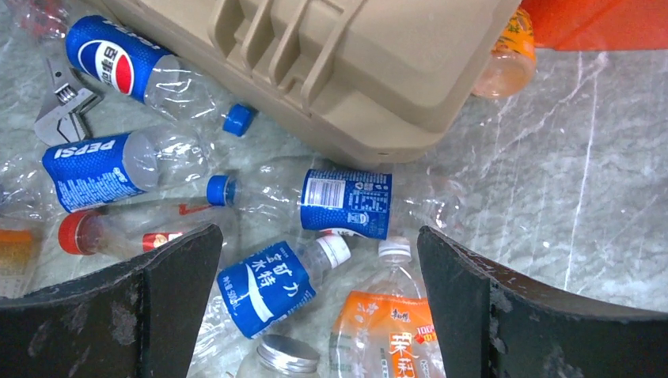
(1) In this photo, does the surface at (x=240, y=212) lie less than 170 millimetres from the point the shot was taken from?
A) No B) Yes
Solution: A
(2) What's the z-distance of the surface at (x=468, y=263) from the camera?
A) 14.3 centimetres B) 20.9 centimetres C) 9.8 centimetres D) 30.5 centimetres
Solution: C
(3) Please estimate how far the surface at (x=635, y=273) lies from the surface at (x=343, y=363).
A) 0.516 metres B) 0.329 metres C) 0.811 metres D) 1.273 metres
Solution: B
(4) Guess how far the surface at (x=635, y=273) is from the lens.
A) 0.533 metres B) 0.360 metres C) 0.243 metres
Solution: B
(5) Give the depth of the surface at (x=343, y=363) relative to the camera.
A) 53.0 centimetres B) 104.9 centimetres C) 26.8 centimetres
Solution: C
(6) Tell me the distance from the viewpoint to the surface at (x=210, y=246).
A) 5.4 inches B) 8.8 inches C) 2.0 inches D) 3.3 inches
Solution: A
